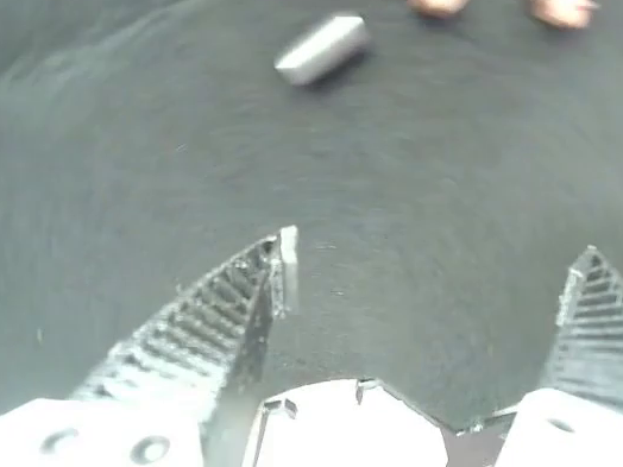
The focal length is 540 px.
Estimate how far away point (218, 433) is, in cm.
8.2
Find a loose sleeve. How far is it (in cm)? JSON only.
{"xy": [322, 49], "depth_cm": 22.6}
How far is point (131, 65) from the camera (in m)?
0.23
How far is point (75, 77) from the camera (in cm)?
23.7
